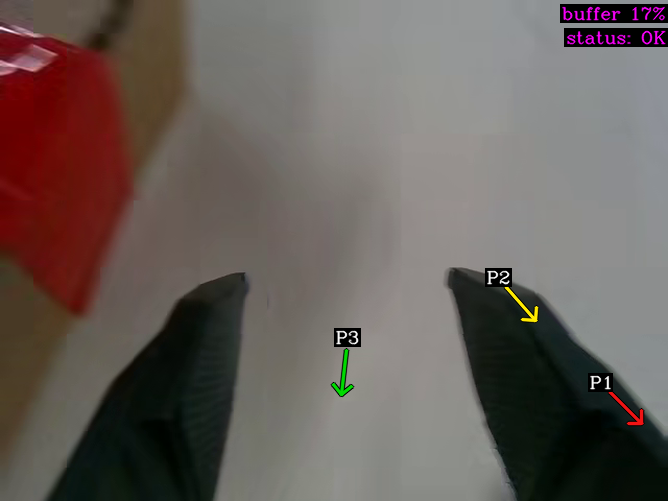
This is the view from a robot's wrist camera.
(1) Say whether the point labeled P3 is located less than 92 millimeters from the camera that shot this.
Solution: No.
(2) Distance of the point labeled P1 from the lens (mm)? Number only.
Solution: 56
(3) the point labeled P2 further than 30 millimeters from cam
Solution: Yes.
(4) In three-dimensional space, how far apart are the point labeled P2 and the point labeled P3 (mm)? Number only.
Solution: 79
